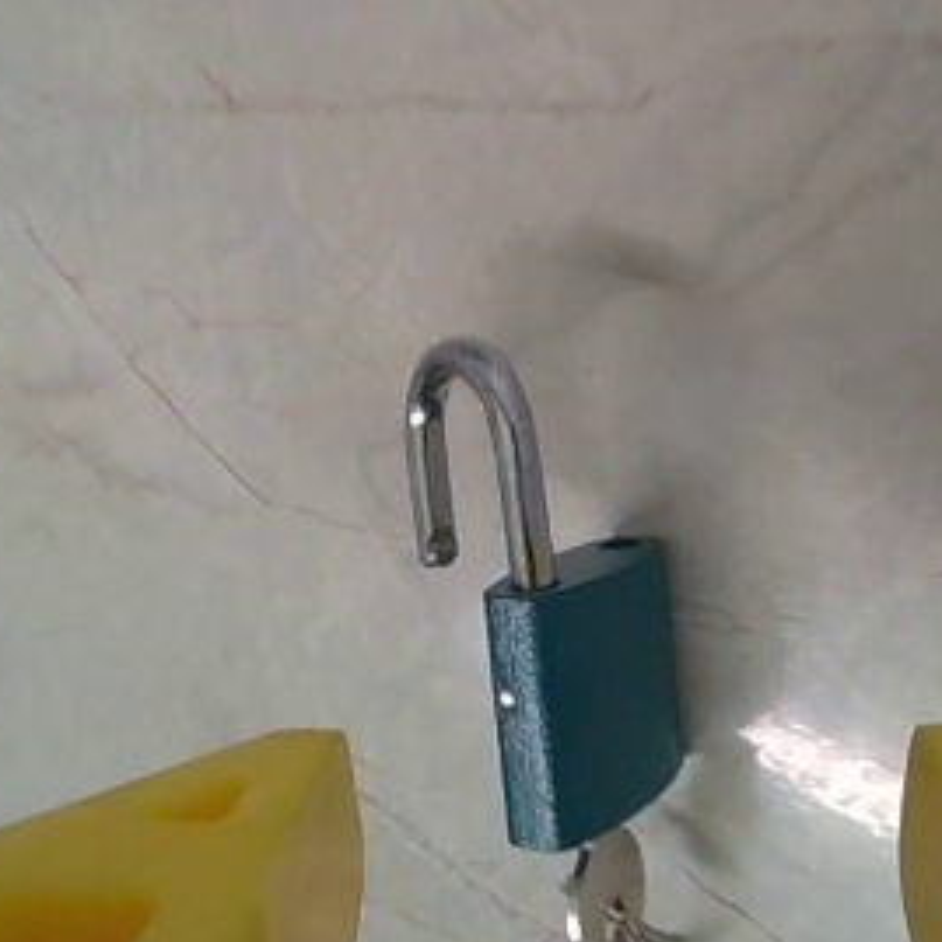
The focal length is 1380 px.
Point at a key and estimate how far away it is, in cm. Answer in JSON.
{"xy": [607, 926], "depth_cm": 14.3}
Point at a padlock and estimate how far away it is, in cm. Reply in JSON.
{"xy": [576, 618], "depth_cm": 13.1}
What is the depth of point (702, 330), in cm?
14.2
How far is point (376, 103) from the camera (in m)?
0.163
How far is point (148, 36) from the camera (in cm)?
18.2
